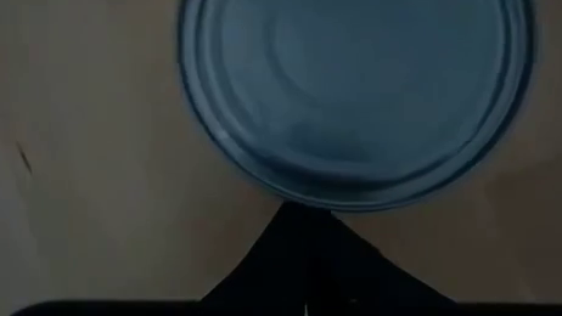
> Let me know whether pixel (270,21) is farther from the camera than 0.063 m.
Yes.
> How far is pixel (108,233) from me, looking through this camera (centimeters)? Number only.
12.5
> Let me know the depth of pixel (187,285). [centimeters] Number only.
12.2
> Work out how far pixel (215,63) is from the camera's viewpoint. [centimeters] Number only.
12.3
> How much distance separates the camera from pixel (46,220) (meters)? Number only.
0.126
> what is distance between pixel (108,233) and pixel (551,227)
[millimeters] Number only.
134
